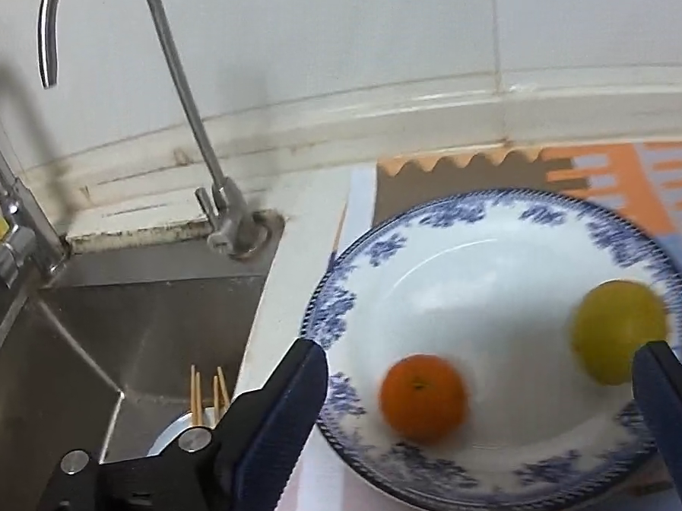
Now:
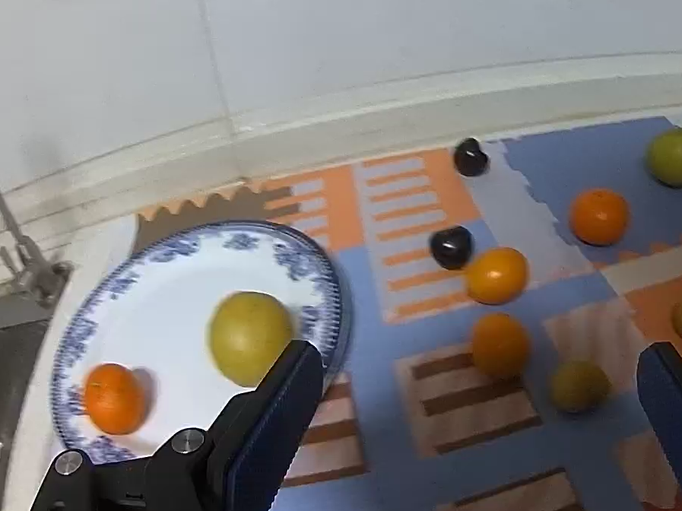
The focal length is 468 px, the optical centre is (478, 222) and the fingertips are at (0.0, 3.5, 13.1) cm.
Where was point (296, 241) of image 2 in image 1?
[612, 222]
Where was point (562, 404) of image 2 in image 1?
out of view
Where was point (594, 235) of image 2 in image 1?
out of view
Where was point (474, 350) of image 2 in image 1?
out of view
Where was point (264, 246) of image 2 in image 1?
[573, 223]
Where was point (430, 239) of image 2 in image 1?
out of view
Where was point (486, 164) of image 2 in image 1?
out of view
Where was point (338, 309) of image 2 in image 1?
out of view
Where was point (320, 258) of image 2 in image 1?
[648, 244]
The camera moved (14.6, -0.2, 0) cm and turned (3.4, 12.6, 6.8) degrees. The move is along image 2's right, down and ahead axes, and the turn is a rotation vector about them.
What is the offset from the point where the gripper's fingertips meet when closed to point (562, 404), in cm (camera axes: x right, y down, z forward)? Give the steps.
In image 1: out of view, so can't triangulate
Estimated depth ~ 20.5 cm
Right of the camera ~ 3.9 cm
Down from the camera ~ 8.5 cm
From the fingertips = (right, down, depth) - fingertips = (3.9, 8.5, 20.5) - (0.0, 3.5, 13.1) = (3.9, 5.0, 7.4) cm
Between the fingers? no
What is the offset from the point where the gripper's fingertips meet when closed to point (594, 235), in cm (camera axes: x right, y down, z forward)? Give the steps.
In image 1: out of view, so can't triangulate
Estimated depth ~ 29.9 cm
Right of the camera ~ 7.6 cm
Down from the camera ~ 0.8 cm
From the fingertips = (right, down, depth) - fingertips = (7.6, 0.8, 29.9) - (0.0, 3.5, 13.1) = (7.6, -2.7, 16.8) cm
Between the fingers? no
